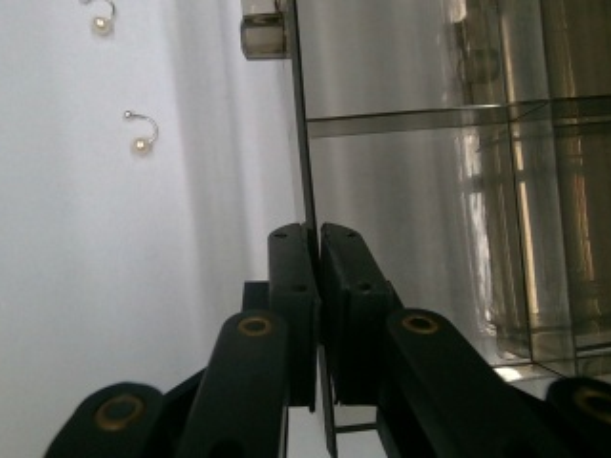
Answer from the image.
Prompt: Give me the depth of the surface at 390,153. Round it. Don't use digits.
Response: Sixteen centimetres

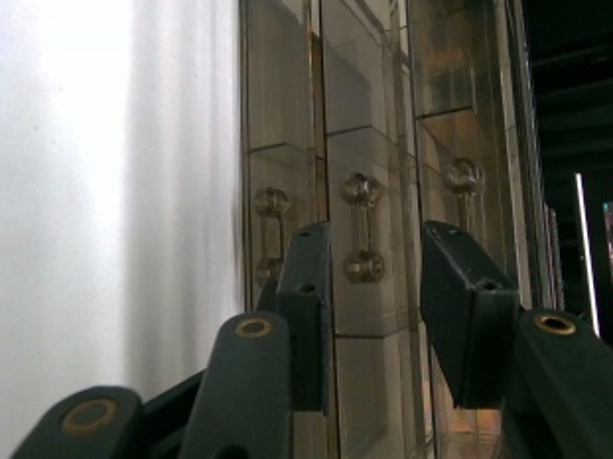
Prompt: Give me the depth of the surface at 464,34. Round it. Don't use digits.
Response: Thirteen centimetres

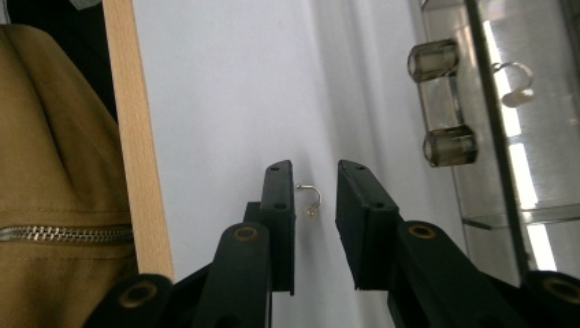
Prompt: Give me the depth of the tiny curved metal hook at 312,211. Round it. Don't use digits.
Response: Thirteen centimetres

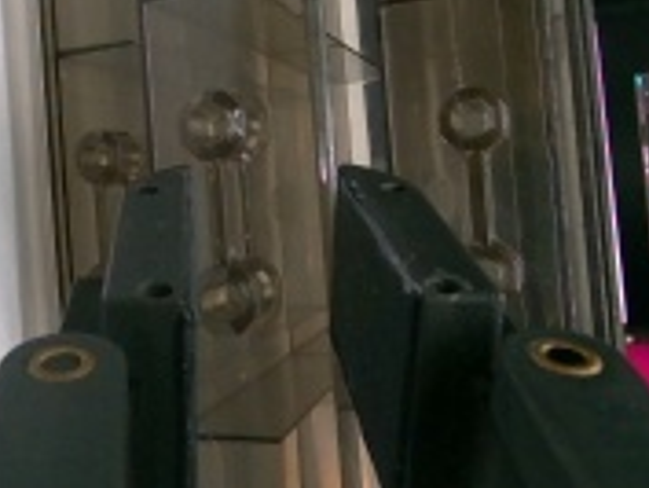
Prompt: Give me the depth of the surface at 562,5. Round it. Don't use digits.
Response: Thirteen centimetres

